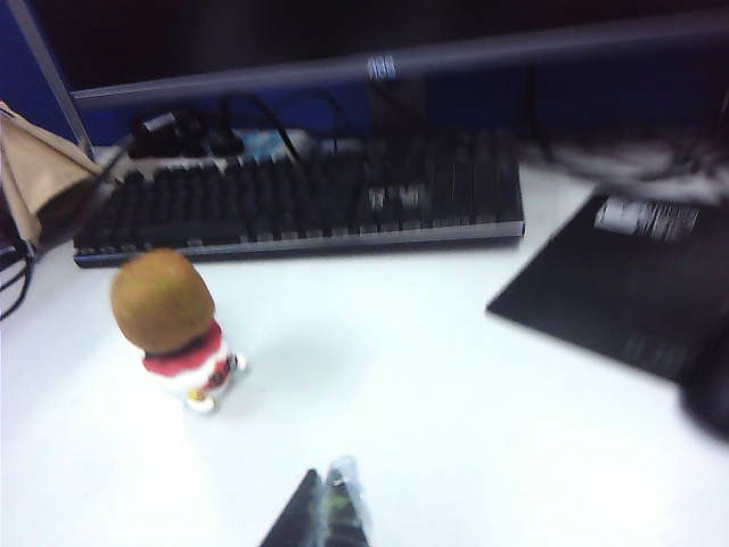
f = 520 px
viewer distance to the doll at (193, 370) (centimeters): 33
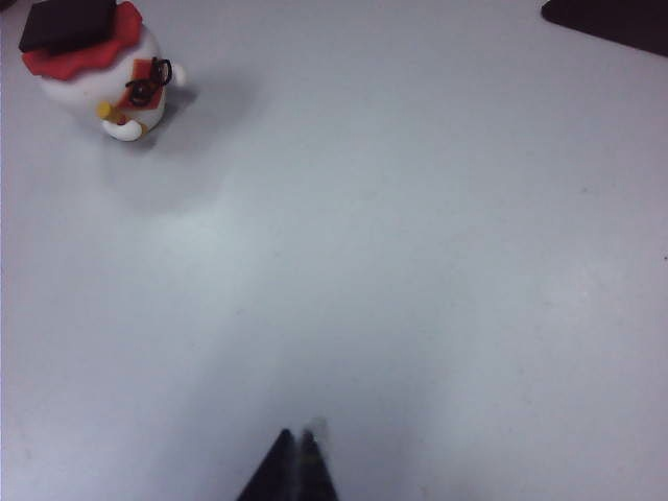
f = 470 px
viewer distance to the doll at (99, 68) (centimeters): 19
